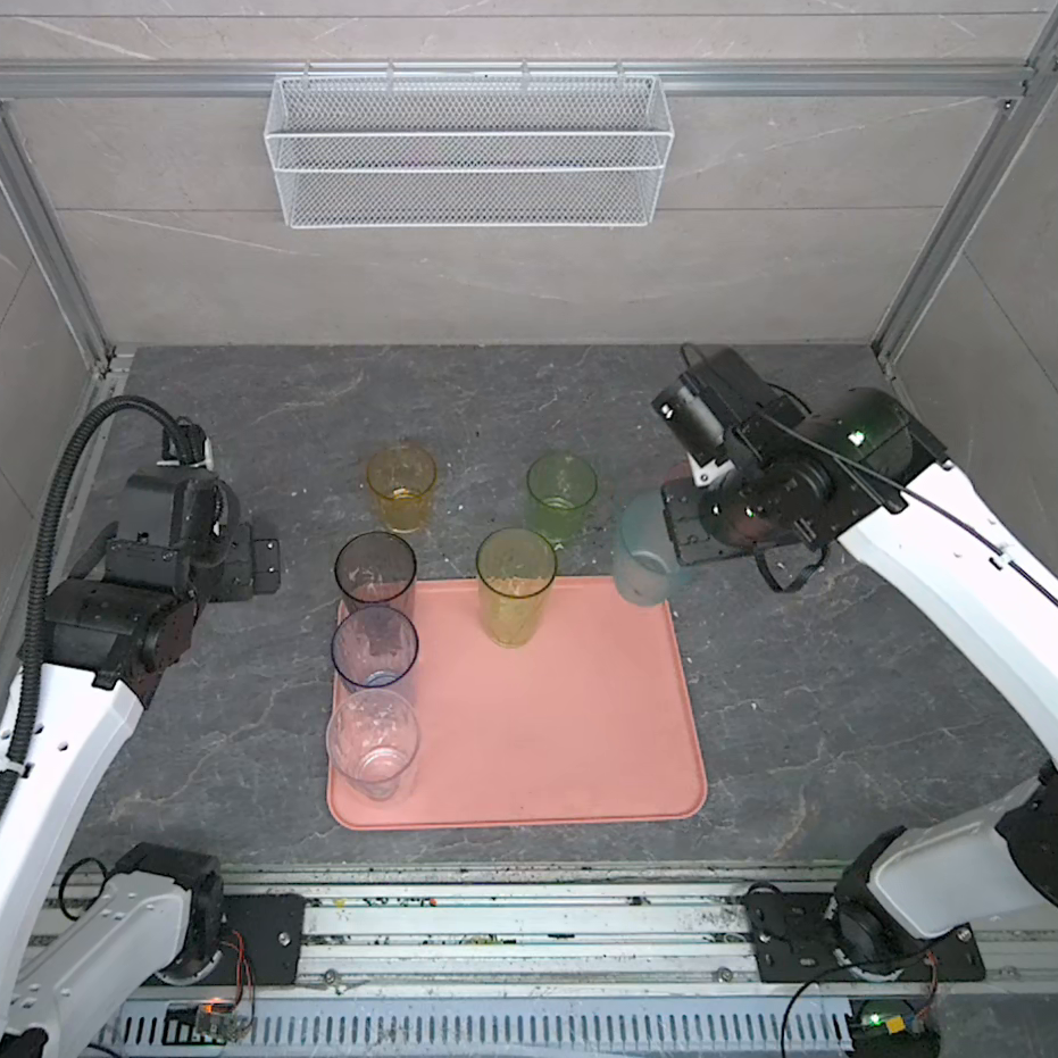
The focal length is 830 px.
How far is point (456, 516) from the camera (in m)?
1.052
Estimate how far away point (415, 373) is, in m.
1.210
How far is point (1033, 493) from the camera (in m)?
0.989
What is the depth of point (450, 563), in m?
1.005
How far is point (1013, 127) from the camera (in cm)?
97.9
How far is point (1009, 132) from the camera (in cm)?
98.5
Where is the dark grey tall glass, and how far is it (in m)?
(382, 566), 0.812 m
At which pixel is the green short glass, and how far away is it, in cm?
(558, 497), 104.4 cm
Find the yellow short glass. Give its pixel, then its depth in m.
(405, 501), 0.972 m
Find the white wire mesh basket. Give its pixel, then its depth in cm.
(334, 166), 90.3 cm
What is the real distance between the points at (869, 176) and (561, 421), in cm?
50.5
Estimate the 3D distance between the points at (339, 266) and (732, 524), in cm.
74.3
